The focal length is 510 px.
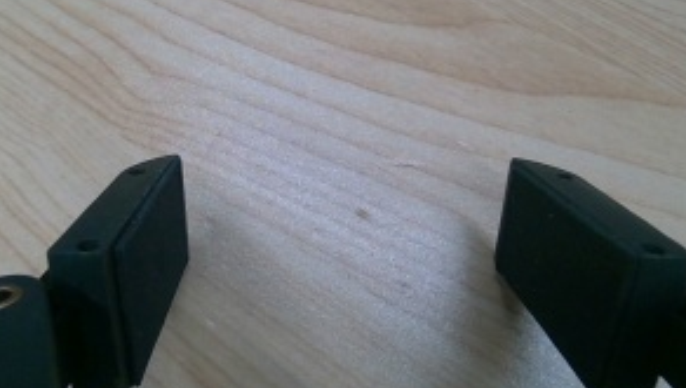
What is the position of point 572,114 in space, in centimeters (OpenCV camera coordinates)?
(5.5, -2.0, 12.8)

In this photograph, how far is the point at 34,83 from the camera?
4.77 inches

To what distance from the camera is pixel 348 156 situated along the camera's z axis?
11.8cm

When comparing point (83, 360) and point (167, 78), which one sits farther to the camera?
point (167, 78)

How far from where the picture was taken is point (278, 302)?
0.102 meters

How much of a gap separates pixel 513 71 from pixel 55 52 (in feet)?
0.389

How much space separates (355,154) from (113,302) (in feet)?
0.223

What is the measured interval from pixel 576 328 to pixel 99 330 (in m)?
0.066

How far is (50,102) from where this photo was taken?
119 mm

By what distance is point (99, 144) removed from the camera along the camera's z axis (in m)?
0.115

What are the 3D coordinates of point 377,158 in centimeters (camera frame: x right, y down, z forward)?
(0.8, -0.8, 11.8)

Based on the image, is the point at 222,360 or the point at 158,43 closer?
the point at 222,360

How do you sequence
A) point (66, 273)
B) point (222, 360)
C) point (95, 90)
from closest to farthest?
point (66, 273) < point (222, 360) < point (95, 90)

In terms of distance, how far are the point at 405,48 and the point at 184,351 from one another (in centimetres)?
9.1

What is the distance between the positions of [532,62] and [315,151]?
2.45 inches

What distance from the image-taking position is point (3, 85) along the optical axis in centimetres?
12.0

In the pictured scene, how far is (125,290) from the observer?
0.212 feet

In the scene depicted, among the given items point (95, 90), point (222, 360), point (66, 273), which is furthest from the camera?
point (95, 90)

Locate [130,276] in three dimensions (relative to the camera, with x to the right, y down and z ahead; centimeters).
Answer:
(-2.8, 1.1, 6.6)

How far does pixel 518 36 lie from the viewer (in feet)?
0.454

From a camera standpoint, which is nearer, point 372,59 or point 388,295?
point 388,295

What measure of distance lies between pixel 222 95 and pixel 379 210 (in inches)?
1.89

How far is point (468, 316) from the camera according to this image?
0.342ft
